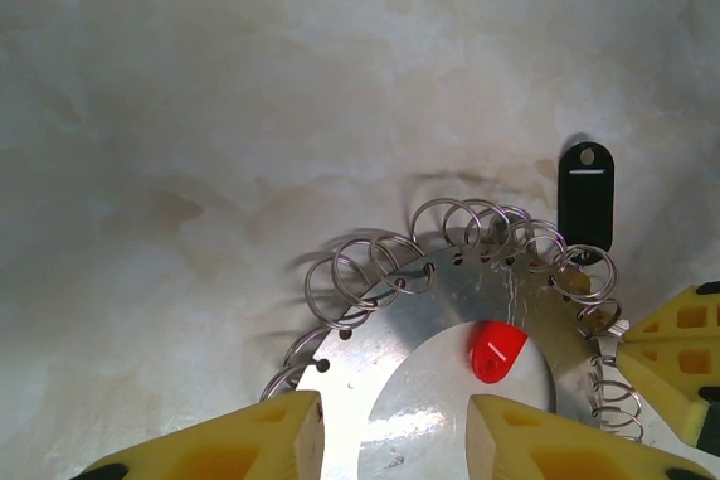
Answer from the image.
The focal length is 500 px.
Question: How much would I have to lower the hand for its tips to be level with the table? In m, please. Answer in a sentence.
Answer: I'd estimate 0.063 metres.

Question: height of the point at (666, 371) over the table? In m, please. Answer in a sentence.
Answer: Its height is 0.038 metres.

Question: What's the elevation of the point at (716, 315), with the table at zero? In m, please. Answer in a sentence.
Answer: It's 0.043 metres up.

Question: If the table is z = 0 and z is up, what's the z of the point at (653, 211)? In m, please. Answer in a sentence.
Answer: It's 0.000 metres up.

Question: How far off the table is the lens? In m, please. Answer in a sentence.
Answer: It's 0.143 metres up.

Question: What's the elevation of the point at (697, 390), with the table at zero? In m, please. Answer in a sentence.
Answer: Its height is 0.051 metres.

